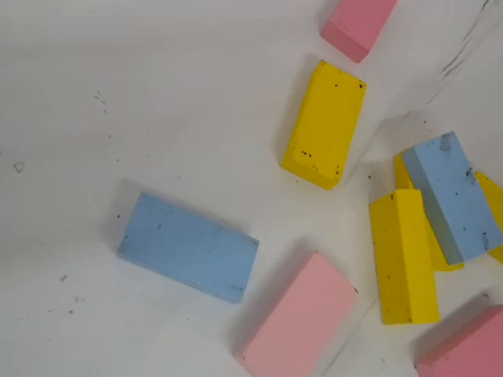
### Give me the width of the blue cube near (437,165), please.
3.3 cm

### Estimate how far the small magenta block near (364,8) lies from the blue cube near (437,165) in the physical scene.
9.8 cm

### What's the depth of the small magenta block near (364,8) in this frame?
31.0 cm

